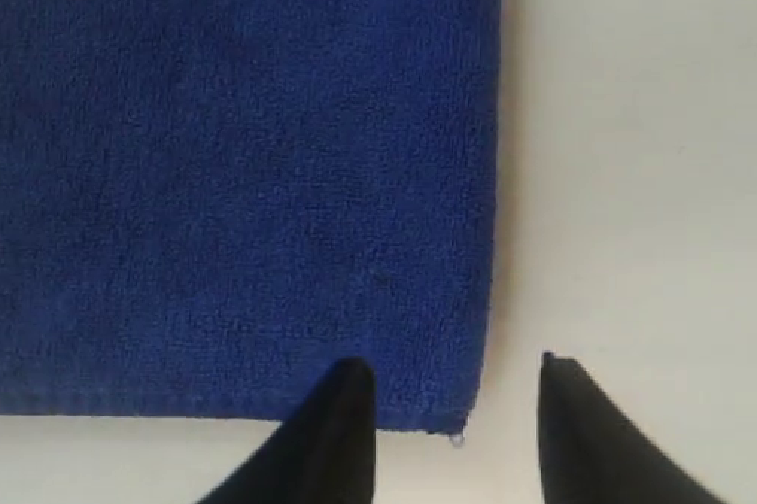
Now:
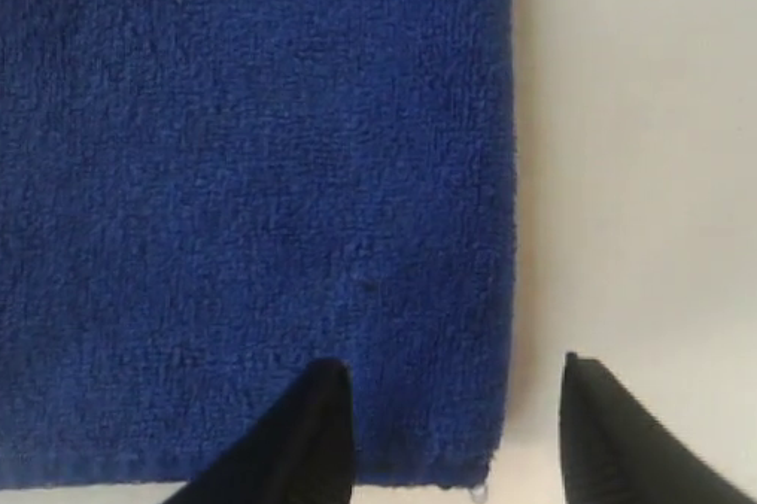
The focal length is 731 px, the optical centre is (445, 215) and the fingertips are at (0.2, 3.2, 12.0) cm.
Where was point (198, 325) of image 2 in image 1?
[253, 302]
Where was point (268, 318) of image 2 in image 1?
[305, 299]
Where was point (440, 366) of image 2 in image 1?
[431, 343]
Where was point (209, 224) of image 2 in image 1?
[265, 227]
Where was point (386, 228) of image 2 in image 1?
[397, 238]
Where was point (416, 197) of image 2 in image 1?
[420, 215]
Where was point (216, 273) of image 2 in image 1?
[269, 264]
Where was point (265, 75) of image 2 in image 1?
[314, 119]
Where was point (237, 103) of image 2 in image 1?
[292, 139]
